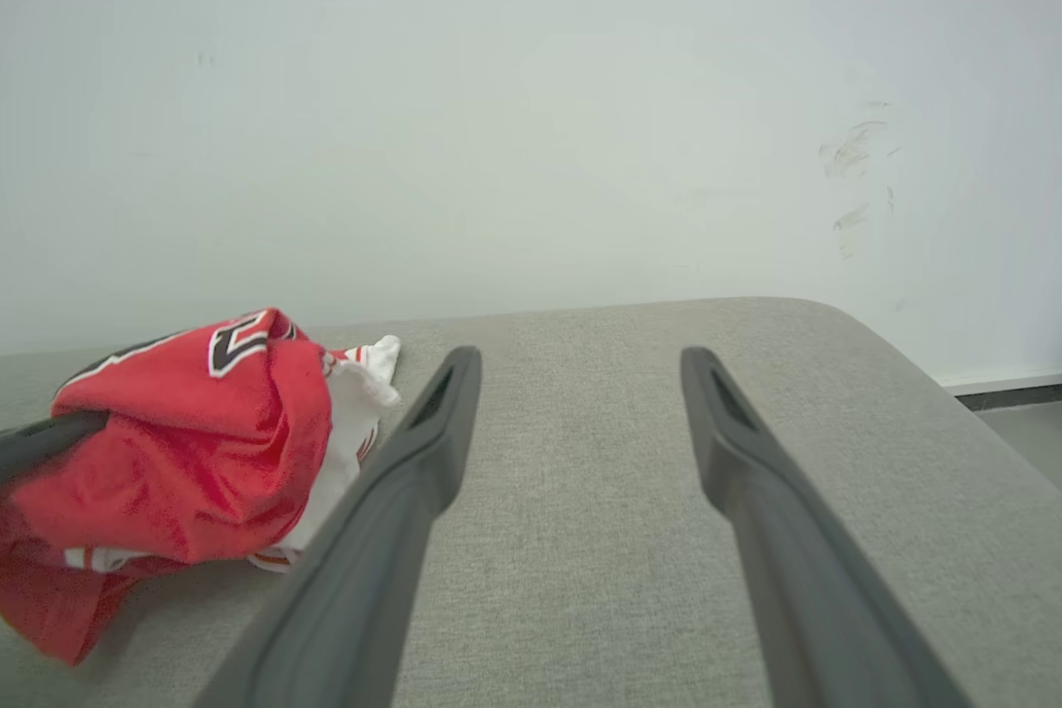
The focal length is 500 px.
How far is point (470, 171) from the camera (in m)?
0.591
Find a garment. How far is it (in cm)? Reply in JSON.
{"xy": [204, 432], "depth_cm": 20.1}
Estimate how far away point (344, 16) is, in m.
0.506
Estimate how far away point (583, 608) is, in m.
0.237
